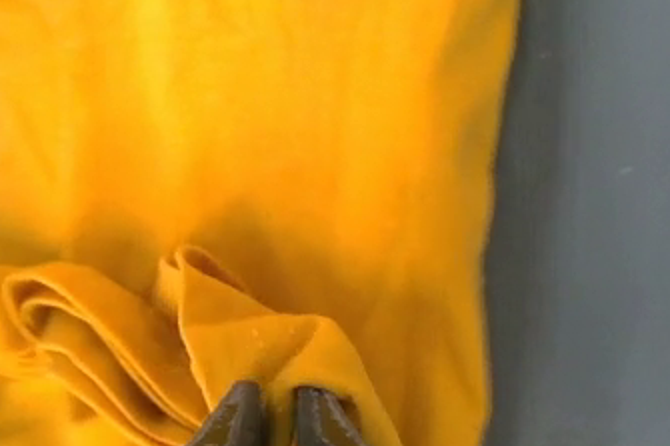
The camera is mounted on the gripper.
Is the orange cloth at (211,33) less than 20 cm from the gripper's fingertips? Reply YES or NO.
YES
